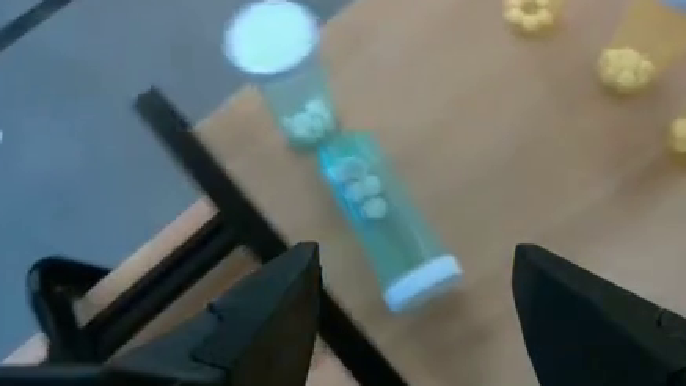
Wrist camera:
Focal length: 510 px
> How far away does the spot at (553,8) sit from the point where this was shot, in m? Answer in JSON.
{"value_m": 0.195}
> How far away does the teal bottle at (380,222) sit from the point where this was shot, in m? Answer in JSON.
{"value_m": 0.180}
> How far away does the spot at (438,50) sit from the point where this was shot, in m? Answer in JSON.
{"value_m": 0.206}
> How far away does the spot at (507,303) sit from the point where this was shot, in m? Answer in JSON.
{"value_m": 0.172}
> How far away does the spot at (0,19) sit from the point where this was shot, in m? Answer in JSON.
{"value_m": 1.531}
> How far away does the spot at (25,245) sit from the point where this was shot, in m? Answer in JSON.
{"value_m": 1.258}
